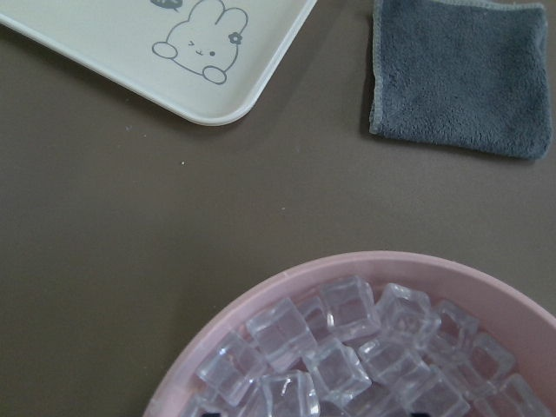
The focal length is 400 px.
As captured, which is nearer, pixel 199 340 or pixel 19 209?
pixel 199 340

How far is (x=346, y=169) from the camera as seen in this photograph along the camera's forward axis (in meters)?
0.276

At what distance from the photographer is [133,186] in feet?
0.883

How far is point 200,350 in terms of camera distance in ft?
0.524

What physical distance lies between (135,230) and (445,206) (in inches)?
8.14

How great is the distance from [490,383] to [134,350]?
196mm

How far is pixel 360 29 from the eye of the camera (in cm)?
30.2

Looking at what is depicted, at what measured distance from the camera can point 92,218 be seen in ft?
0.864

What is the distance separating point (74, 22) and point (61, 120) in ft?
0.257

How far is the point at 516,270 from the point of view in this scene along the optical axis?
264mm

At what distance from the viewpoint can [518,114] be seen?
10.86 inches

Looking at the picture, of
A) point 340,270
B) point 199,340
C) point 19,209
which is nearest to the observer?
point 199,340

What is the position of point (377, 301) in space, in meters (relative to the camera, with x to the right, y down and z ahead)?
(0.046, 0.044, 0.190)

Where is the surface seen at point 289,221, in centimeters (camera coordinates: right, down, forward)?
(0.7, 1.0, 26.7)

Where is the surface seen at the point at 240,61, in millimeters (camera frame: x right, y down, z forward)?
(-28, -106, 291)

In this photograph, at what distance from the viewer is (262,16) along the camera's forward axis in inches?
11.83

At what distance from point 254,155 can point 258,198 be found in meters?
0.030

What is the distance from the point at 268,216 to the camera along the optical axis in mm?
267

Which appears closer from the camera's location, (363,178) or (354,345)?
(354,345)

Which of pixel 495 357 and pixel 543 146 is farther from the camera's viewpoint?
pixel 543 146

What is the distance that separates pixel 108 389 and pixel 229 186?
14.4 cm

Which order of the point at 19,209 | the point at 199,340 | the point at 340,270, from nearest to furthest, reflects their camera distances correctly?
the point at 199,340, the point at 340,270, the point at 19,209

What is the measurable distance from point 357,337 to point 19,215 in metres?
0.226
